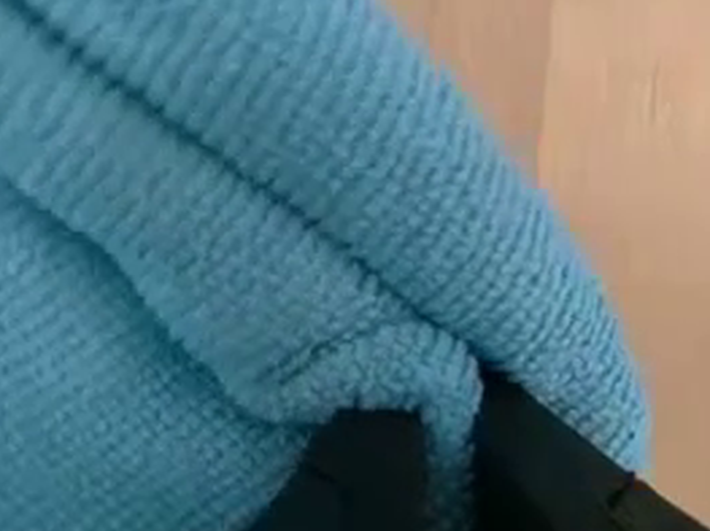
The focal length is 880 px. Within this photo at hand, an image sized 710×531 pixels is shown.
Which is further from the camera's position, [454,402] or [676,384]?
[676,384]

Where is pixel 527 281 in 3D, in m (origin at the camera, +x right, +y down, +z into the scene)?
(0.019, 0.002, 0.097)

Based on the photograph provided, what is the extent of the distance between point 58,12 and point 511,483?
0.065 m

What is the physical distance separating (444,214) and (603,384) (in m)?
0.028

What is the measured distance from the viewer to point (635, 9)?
11.0 centimetres

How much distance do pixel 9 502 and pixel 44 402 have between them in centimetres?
1.1

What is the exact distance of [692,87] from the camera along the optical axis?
0.369 feet

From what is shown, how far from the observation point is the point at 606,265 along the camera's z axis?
0.109 m

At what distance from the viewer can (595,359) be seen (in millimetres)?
101

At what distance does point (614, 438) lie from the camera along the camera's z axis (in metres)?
0.102

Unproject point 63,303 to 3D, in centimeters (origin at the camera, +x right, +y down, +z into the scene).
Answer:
(-3.2, 0.4, 9.5)

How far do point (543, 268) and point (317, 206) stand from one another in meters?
0.026

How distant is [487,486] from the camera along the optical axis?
81mm

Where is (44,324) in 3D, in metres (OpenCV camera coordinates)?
(-0.034, 0.006, 0.095)

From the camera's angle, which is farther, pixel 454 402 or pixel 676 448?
pixel 676 448

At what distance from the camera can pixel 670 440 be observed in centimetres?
11.2

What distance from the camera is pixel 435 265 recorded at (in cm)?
9.5

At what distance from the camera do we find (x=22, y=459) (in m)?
0.093

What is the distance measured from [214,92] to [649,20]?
0.188 ft

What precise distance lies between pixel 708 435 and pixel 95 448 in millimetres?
76
